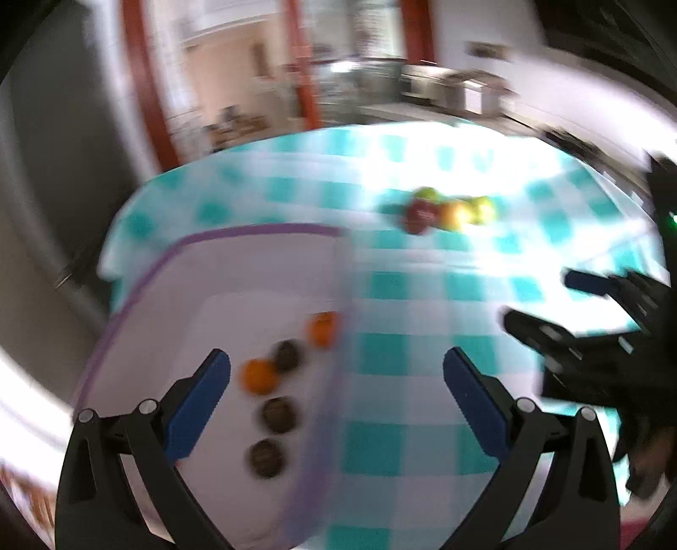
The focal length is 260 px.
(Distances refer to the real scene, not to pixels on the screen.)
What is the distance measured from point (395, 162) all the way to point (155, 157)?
1.029 m

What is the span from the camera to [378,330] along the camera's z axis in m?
0.318

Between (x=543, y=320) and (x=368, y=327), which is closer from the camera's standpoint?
(x=543, y=320)

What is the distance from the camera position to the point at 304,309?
0.350 m

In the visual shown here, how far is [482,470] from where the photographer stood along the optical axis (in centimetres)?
17.4

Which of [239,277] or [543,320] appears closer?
[543,320]

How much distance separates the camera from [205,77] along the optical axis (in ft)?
10.383

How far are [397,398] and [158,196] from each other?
16.72 inches

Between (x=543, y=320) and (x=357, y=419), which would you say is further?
(x=357, y=419)

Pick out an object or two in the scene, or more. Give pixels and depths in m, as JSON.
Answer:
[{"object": "table", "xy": [423, 296], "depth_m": 0.347}, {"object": "box", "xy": [161, 271], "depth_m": 0.293}]

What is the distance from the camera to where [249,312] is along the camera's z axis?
0.358m

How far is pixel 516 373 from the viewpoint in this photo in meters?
0.240

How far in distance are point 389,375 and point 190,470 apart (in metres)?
0.258

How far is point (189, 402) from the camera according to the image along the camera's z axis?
2.73 inches

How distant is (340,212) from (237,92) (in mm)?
5013

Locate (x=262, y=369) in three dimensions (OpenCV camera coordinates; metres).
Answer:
(-0.079, 0.096, 0.259)

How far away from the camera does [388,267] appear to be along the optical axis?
39.7cm

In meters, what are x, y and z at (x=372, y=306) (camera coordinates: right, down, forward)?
(0.048, 0.036, 0.347)
